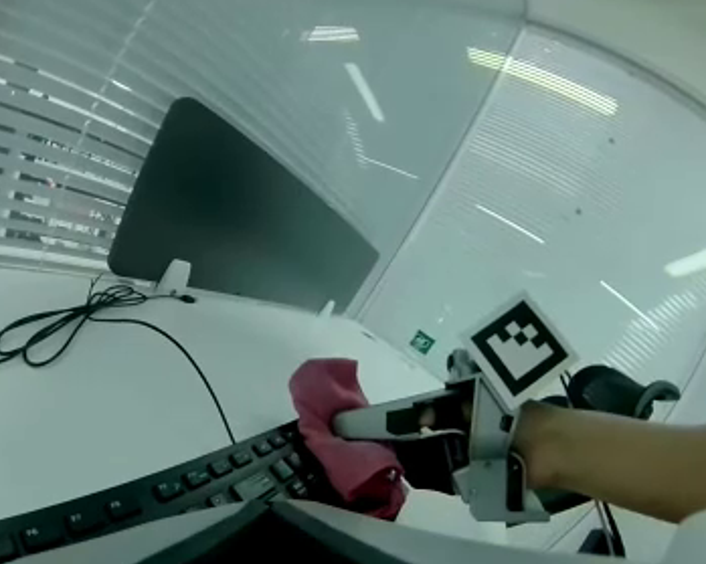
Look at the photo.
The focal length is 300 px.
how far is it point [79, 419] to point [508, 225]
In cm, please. Looks like 128.8 cm.
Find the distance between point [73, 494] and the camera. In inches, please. Looks like 3.4 in.
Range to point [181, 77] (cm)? I'd estimate 32.4 cm.
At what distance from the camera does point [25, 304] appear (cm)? 18.3 cm, roughly.
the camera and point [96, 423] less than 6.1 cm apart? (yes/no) No.
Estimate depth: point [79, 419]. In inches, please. I'd say 5.1 in.
